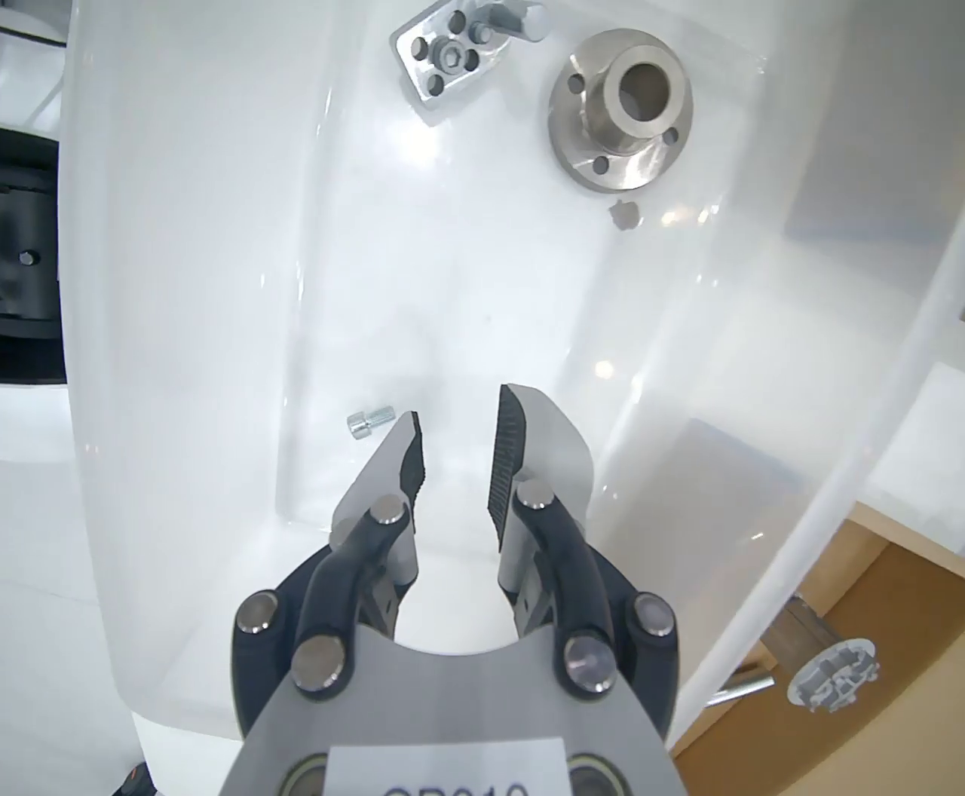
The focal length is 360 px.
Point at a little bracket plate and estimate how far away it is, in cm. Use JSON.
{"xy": [446, 56], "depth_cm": 12.2}
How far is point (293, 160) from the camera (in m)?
0.141
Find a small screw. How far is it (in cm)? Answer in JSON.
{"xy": [371, 421], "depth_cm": 18.2}
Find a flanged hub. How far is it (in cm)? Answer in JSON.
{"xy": [620, 127], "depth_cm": 12.3}
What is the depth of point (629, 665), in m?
0.061
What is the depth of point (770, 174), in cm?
15.1
